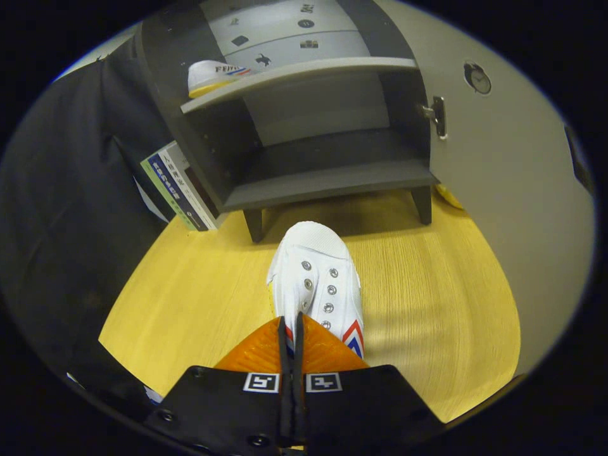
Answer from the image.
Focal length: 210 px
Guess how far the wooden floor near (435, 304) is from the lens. 221 mm
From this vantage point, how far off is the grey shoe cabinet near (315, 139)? 452 mm
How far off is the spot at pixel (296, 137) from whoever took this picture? 497 mm
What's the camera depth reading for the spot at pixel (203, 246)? 429 mm
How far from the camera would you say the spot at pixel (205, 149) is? 275 mm
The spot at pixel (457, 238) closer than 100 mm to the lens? no
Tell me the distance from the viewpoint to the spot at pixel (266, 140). 504 mm
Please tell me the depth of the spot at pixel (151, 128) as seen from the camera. 464 mm
